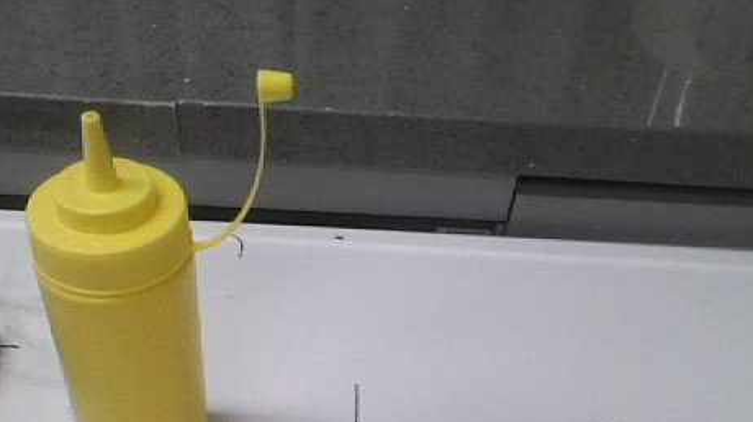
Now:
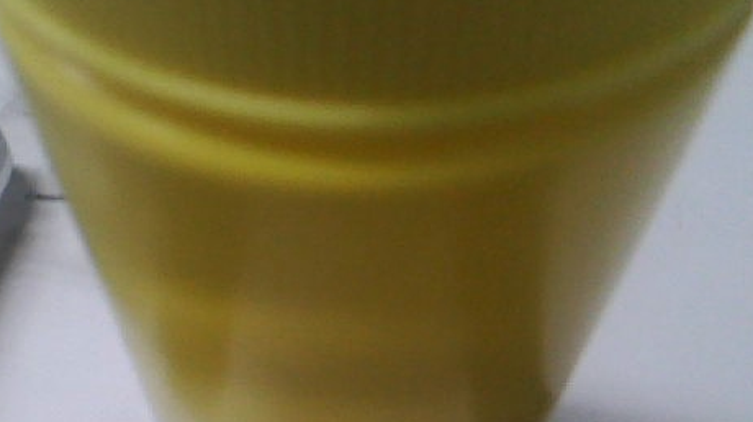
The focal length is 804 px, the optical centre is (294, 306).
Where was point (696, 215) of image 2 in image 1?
[315, 333]
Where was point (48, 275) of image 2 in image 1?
[8, 381]
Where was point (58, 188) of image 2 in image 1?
[10, 342]
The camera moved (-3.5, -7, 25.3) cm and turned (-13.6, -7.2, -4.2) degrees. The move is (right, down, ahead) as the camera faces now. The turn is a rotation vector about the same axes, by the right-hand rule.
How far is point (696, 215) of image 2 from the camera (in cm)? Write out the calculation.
Match in image 1: (315, 333)
Lens distortion: small
With the camera's turn undone = (315, 333) rotated by (13.6, 7.2, 4.2) degrees = (424, 144)
Shift in x = 424 − 696 = -272 px
Pixels from centre = 424 − 294 = 130 px
Depth = (focal length × move right − pixels from centre × move ahead) / shift = (804 × (-3.5) − 130 × 25.3) / (-272) = (-2814 − 3289) / (-272) = -6103 / (-272) = 22.4 cm
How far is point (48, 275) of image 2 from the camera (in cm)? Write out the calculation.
Match in image 1: (8, 381)
Lens distortion: small
With the camera's turn undone = (8, 381) rotated by (13.6, 7.2, 4.2) degrees = (118, 173)
Shift in y = 173 − 275 = -102 px
Pixels from centre = 173 − 306 = -133 px
Depth = (focal length × move down − pixels from centre × move ahead) / shift = (804 × (-7) − (-133) × 25.3) / (-102) = (-5628 − (-3364.9)) / (-102) = -2263.1 / (-102) = 22.2 cm
